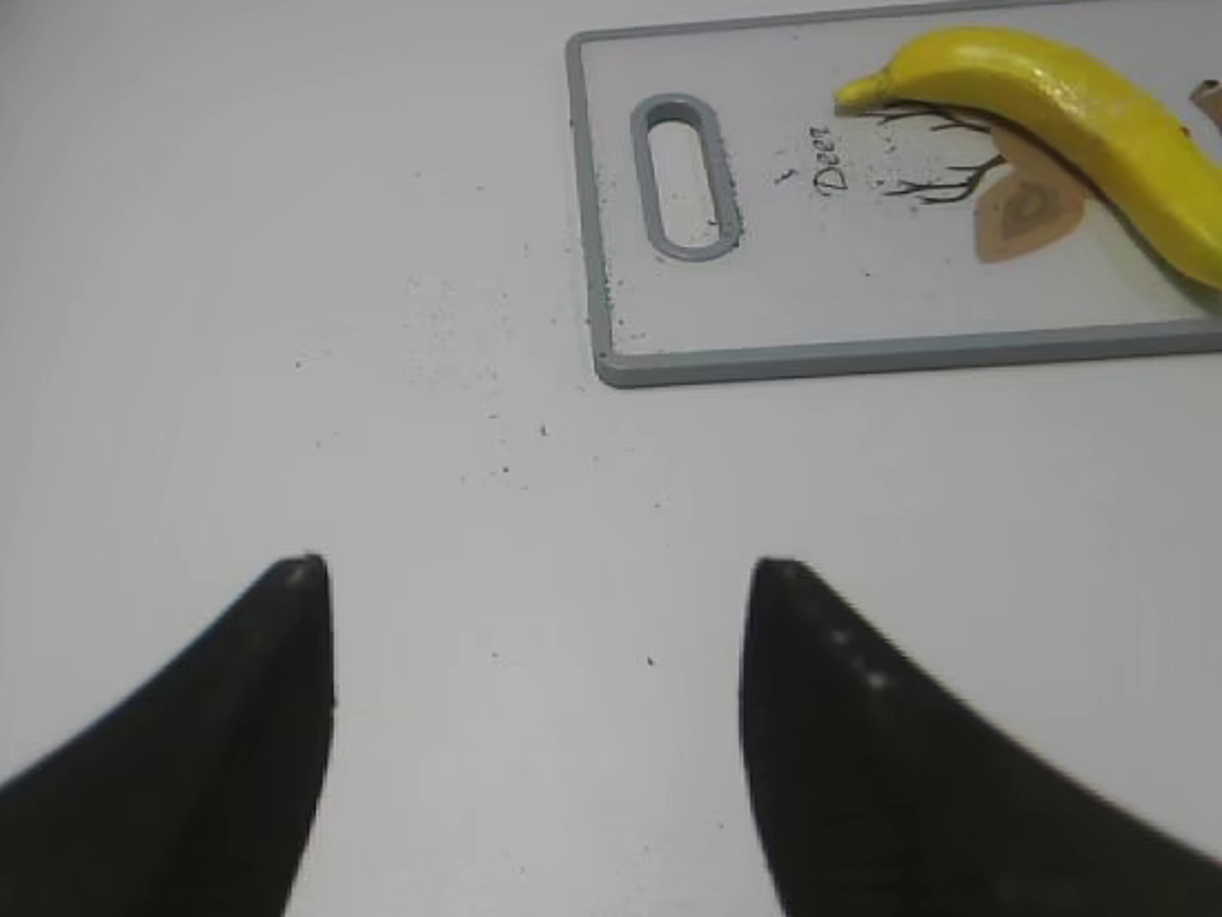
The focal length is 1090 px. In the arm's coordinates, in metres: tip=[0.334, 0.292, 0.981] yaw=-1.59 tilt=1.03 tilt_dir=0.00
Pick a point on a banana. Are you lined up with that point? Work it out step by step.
Banana: pixel (1031, 81)
Where the gripper would land if lowered straight down: below the image
Offset right in the image ≈ 0.212 m
Offset up in the image ≈ 0.337 m
Image right, in the arm's axes = (cos(yaw), sin(yaw)) = (cos(-1.59), sin(-1.59)) = (-0.019, -1.000)
Image up, in the arm's axes = (-sin(yaw), cos(yaw)) = (1.000, -0.019)
Move = offset right × image right + offset up × image up = 0.212 × (-0.019, -1.000) + 0.337 × (1.000, -0.019) = (0.333, -0.218) m
Goal = tip + move = (0.334, 0.292) + (0.333, -0.218) = (0.667, 0.074) m
Length of the move = √(0.333² + (-0.218)²) = 0.398 m
Lined up (within 0.02 m)? 0.398 ≥ 0.02, so no
